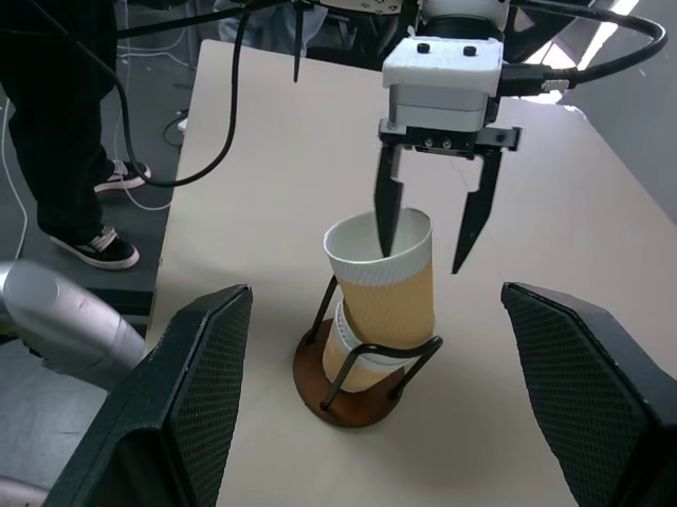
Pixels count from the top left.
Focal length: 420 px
1. Let me know the depth of the top cup located at [387, 285]. Report lengths in centimetres.
25.1 cm
